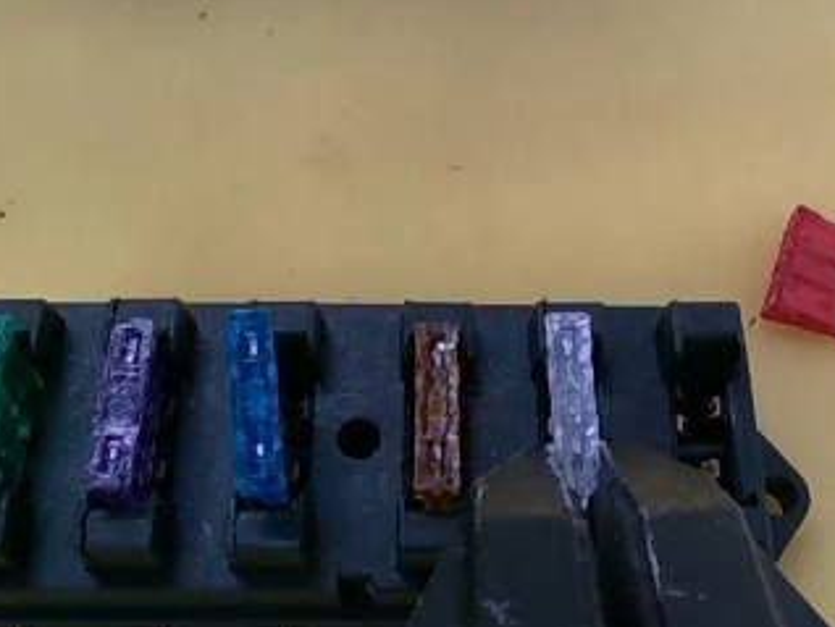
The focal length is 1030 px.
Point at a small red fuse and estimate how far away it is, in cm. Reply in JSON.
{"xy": [823, 268], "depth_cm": 15.8}
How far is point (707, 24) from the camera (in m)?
0.186
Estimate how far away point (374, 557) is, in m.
0.115
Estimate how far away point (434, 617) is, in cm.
7.1
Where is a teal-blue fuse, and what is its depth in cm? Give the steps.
Pixel: (253, 352)
Opposite edges: (247, 309), (264, 505)
Apparent span = √((264 − 247)² + (505 − 309)²) = 197 px
Physical span ≈ 2.2 cm
Depth = focal length × physical span / apparent span = 1030 × 2.2 / 197 = 11.5 cm
